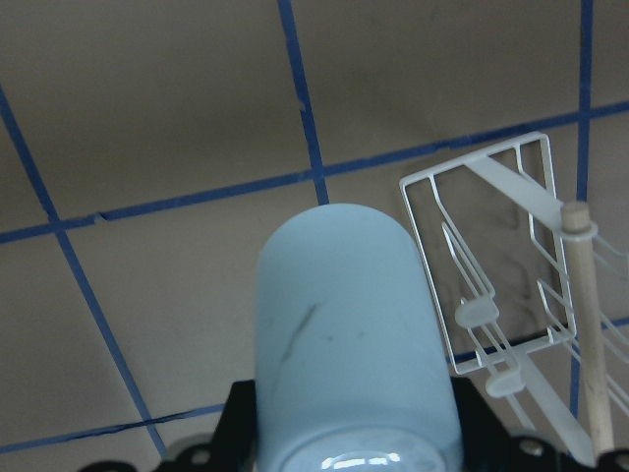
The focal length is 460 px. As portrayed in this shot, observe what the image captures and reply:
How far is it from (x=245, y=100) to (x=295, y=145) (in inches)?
2.19

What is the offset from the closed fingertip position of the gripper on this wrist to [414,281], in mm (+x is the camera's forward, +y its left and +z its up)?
(5, -24, 41)

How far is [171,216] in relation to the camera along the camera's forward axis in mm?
417

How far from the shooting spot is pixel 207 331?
466mm

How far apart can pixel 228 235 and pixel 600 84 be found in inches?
13.90

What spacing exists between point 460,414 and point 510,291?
0.366 metres

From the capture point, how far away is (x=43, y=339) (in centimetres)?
45.8

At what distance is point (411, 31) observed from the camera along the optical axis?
1.207ft

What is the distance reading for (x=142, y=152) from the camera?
0.393 m

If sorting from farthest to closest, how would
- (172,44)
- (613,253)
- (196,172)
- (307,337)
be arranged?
(613,253), (196,172), (172,44), (307,337)

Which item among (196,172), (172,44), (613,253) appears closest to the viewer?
(172,44)

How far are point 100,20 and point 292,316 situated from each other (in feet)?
1.046

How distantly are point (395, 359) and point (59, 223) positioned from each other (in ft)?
1.247

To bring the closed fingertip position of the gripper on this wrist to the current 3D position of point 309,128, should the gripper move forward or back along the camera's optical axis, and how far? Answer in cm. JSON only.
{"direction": "forward", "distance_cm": 23.3}

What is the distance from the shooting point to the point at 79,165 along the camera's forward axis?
0.394 meters

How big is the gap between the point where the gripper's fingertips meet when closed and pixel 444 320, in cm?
33.9

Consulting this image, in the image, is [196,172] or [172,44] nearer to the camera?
[172,44]

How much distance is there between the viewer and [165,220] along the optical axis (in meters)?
0.418

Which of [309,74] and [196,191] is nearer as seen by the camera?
[309,74]

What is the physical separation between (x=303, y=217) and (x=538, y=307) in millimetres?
383

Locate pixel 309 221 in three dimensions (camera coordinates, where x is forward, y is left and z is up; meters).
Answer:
(0.182, 0.003, 0.006)

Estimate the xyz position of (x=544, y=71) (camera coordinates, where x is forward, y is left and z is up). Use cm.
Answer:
(38.5, -19.3, 13.9)

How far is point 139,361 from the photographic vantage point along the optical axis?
1.560 ft

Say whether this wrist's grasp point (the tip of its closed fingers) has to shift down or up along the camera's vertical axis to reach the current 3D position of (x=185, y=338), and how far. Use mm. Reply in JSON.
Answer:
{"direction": "down", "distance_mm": 47}

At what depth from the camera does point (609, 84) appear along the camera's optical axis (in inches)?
15.44

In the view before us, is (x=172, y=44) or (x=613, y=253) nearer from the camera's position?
(x=172, y=44)

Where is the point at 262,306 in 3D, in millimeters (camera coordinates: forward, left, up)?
(171, 20, -26)
